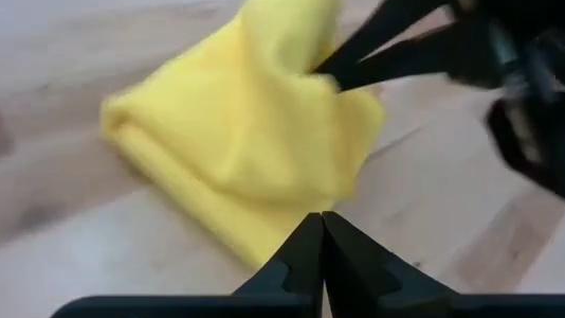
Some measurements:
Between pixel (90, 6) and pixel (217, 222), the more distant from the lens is pixel (90, 6).
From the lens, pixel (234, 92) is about 15.9 cm away.
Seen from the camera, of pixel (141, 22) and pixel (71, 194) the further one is pixel (141, 22).
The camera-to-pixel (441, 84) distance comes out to 32.7 cm.
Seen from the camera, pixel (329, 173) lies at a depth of 13.9 cm.
